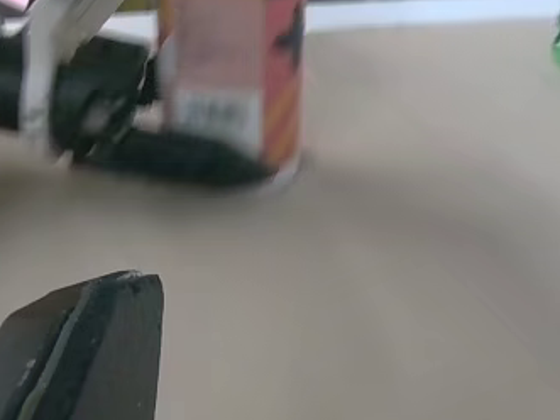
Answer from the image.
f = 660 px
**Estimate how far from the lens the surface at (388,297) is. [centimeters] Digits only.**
25.1

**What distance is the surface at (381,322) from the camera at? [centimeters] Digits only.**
23.8

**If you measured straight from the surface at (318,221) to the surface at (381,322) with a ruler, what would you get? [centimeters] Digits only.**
7.6

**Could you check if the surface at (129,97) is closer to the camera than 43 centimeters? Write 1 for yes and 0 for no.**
1

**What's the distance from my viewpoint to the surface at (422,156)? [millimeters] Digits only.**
365

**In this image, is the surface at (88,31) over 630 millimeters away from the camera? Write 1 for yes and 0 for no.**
0

